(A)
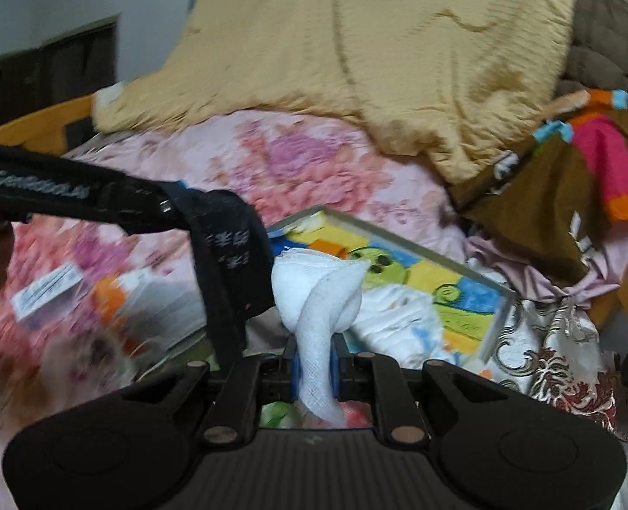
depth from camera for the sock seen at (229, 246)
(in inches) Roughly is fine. 6
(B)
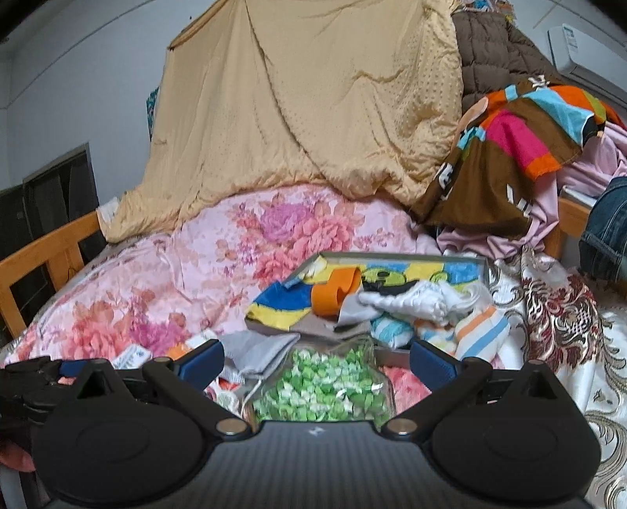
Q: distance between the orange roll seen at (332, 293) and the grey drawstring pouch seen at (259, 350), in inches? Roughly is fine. 5
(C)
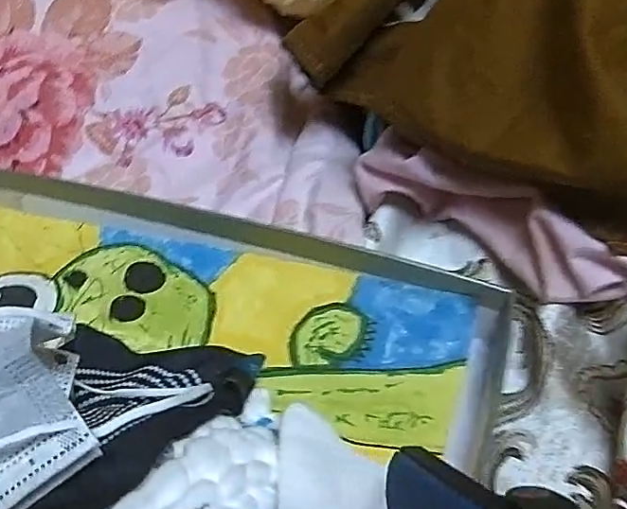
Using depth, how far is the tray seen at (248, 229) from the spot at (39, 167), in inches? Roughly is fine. 7
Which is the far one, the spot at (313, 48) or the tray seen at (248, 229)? spot at (313, 48)
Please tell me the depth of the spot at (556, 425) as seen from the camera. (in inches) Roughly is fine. 11
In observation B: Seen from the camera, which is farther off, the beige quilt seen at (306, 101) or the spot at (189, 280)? beige quilt seen at (306, 101)
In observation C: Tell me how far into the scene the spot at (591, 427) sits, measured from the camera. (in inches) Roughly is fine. 11
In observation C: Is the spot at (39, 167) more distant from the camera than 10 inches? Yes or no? Yes.
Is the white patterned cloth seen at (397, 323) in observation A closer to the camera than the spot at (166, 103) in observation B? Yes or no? Yes.
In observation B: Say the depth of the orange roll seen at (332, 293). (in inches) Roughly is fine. 15
